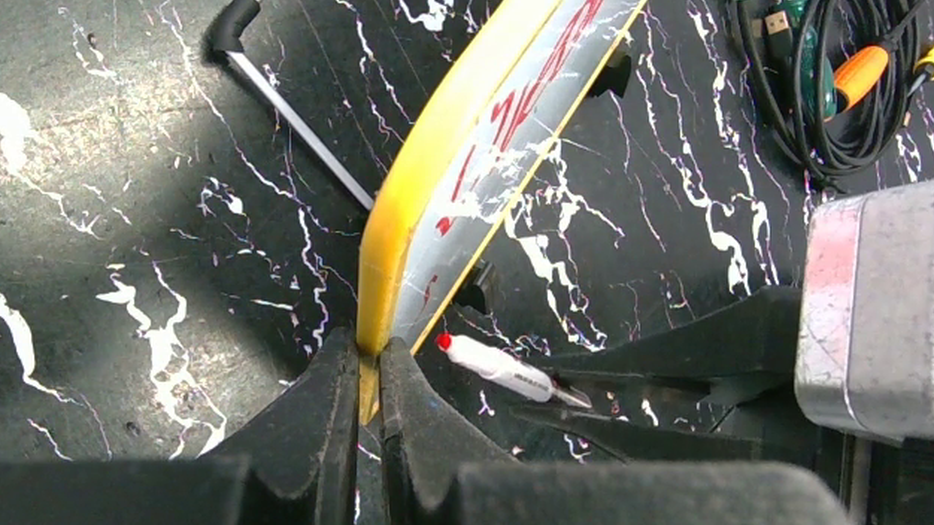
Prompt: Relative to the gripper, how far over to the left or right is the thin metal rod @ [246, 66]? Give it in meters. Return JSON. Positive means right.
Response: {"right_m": -0.051}

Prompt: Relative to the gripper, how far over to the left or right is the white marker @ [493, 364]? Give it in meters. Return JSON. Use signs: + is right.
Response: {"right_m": 0.038}

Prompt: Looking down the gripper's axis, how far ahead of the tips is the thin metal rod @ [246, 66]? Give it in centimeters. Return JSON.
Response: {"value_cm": 14.7}

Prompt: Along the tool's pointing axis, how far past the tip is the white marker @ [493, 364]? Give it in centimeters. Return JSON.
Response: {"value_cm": 2.2}

